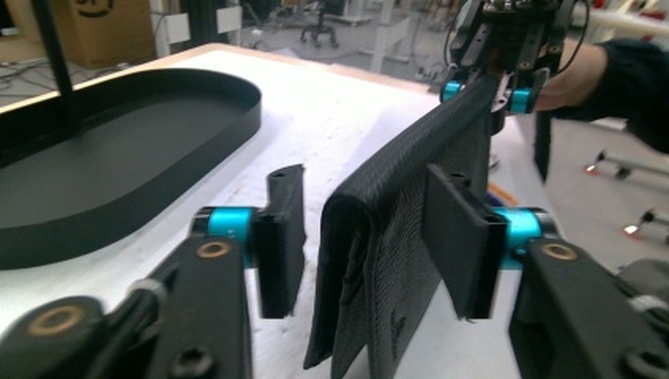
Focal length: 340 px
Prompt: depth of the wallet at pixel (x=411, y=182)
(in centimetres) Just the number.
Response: 10.8

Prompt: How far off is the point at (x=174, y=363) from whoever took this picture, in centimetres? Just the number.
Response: 4.7

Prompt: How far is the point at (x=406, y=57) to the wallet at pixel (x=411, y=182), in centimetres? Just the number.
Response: 347.5

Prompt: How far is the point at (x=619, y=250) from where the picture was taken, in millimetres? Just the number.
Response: 1290

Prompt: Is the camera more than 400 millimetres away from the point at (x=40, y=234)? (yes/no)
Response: no

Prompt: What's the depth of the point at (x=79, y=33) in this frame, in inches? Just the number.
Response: 79.4

